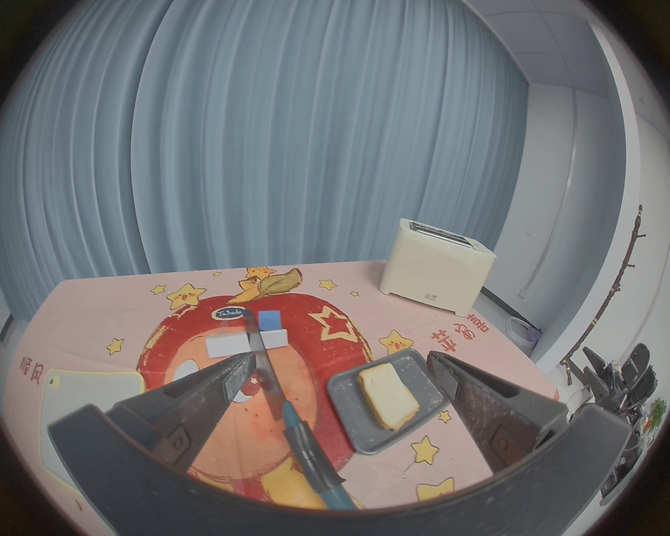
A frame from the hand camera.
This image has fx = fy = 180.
> Which is farther from the spot the photo was taken from, pixel column 390, row 128 or pixel column 176, row 237?
Pixel column 390, row 128.
> Say how far pixel column 326, row 242 is from pixel column 176, row 237. Report lengths in m.
0.80 m.
> From where the camera stands, is pixel column 376, row 394 or pixel column 463, row 324 closer?
Pixel column 376, row 394.
> How far is pixel column 198, row 285 from where the picture was taken? Report lengths in m.
0.34 m.
